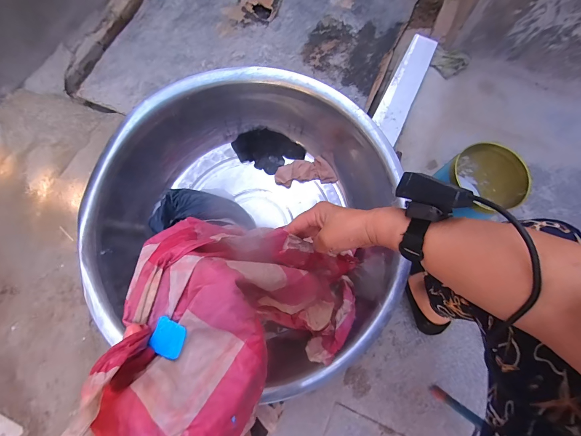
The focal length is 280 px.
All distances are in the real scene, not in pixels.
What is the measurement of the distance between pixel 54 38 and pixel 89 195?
0.658 metres

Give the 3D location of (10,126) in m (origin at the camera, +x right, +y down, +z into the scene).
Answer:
(-0.812, -0.266, 0.819)

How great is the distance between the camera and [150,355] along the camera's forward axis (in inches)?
8.97

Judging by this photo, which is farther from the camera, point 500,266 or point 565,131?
point 565,131

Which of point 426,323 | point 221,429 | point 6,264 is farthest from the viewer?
point 6,264

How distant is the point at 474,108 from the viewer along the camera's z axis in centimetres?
82.0

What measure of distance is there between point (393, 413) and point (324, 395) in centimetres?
15.8

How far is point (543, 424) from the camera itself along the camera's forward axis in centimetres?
27.3

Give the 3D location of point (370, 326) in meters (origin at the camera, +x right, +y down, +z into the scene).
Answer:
(0.153, 0.207, 0.538)

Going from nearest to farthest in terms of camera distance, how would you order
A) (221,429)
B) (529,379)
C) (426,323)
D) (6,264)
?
(221,429) < (529,379) < (426,323) < (6,264)

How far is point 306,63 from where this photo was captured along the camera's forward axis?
2.974 feet

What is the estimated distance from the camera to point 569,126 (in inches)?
29.08

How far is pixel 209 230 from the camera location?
31.0 centimetres

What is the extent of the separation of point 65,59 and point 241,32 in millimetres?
566

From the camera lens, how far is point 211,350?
23.5 centimetres

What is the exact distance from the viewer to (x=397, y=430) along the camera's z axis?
628 mm

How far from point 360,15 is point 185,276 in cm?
109.5

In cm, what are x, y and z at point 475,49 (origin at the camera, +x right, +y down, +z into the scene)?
(50.4, -45.9, 77.1)

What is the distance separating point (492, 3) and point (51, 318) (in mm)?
1328

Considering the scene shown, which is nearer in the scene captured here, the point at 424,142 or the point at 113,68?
the point at 424,142

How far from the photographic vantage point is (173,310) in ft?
0.782

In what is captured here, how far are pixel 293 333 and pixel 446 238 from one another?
0.548m

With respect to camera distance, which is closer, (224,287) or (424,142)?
(224,287)
